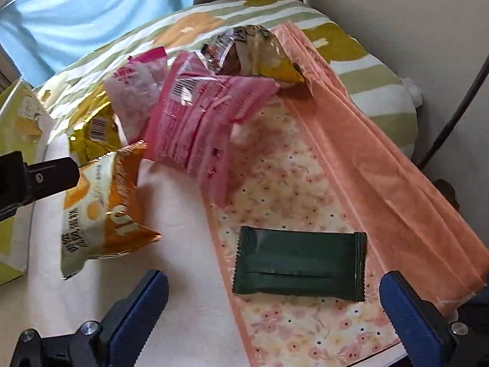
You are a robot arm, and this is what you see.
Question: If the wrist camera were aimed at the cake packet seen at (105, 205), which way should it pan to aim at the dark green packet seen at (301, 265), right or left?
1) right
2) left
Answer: 1

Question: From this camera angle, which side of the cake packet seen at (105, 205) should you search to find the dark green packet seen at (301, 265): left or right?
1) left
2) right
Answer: 2

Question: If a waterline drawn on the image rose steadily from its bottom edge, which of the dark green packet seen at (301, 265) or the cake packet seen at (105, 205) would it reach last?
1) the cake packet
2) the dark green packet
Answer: 1

